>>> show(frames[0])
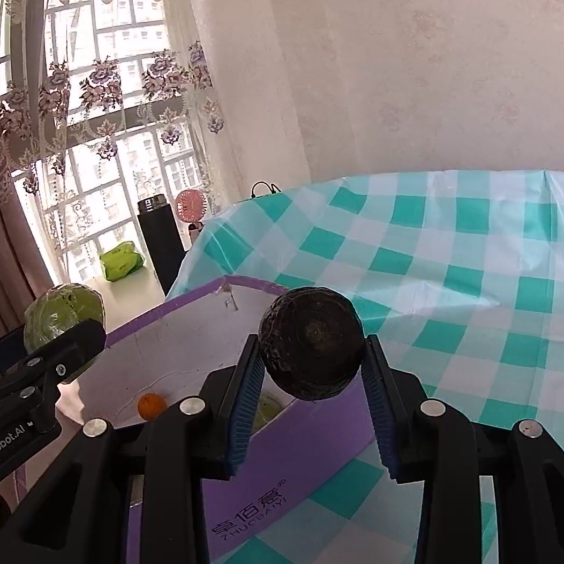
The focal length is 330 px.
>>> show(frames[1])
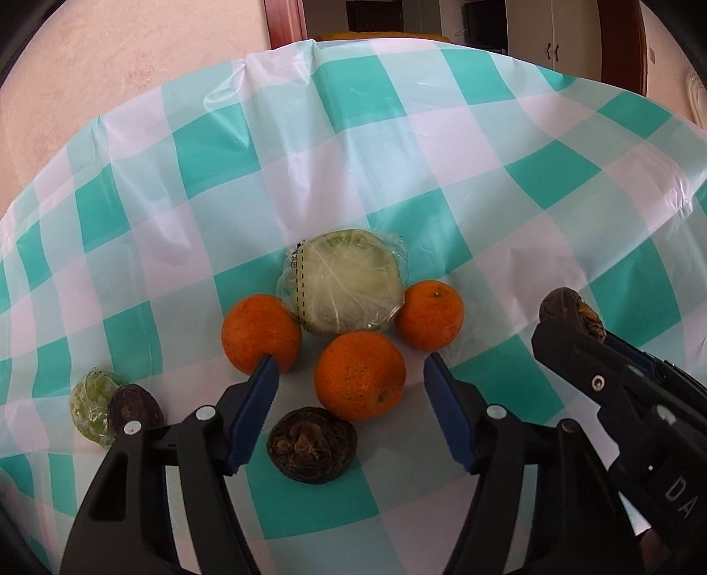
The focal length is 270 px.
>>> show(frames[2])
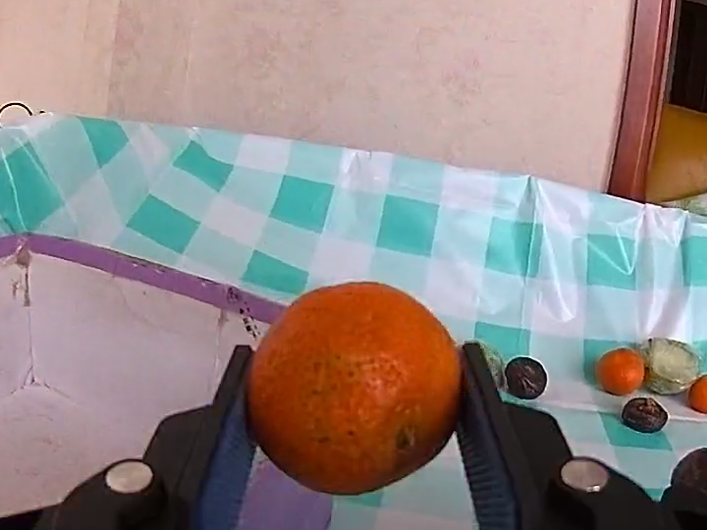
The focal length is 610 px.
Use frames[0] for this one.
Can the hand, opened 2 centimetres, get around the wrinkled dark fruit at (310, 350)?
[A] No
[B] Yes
[A]
